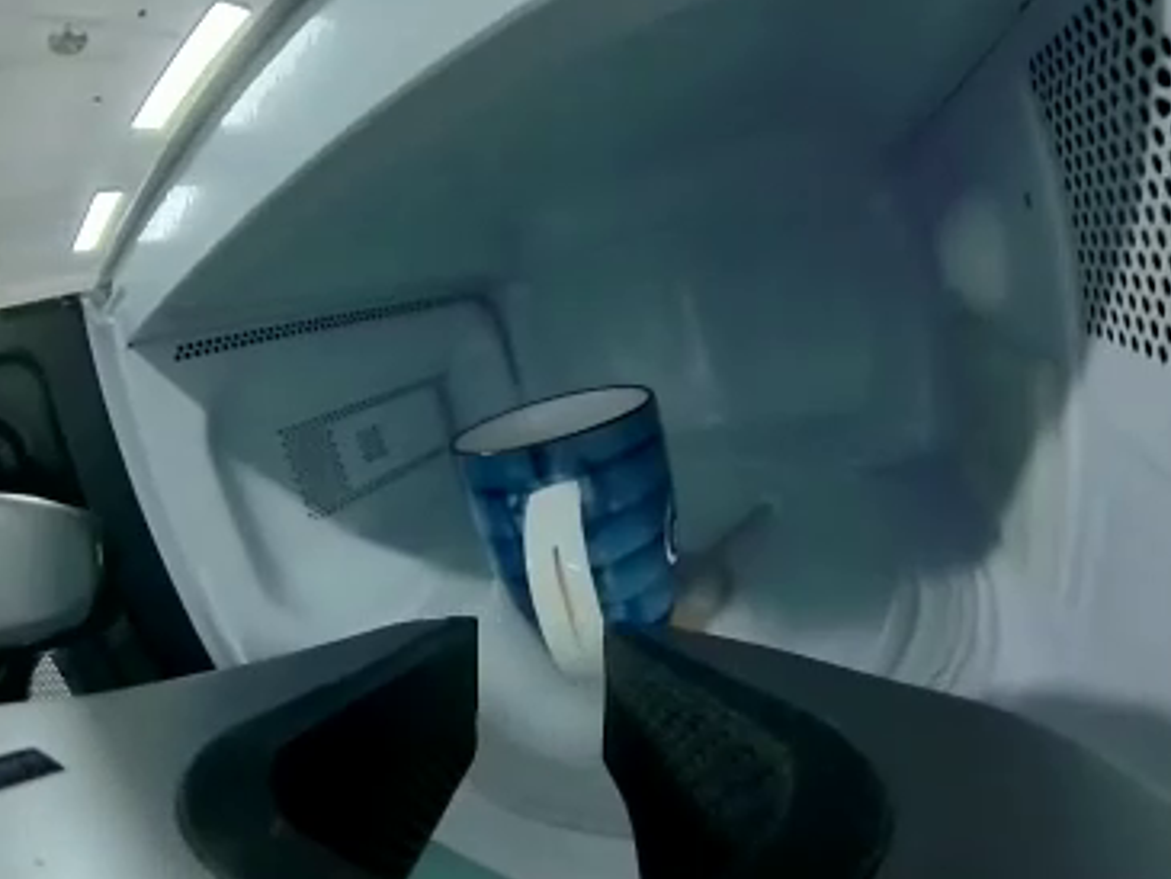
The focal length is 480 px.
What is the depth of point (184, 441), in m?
0.179
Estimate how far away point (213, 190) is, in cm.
9.5
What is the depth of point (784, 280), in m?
0.275
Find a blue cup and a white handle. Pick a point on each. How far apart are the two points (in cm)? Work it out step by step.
Blue cup: pixel (569, 479), depth: about 14.0 cm
White handle: pixel (556, 540), depth: about 13.5 cm
Offset in the image plane: about 1.7 cm
Depth offset = 14.0 - 13.5 = 0.5 cm
Distance = sqrt(offset in the image plane^2 + depth offset^2) = sqrt(1.7^2 + 0.5^2) = 1.8 cm
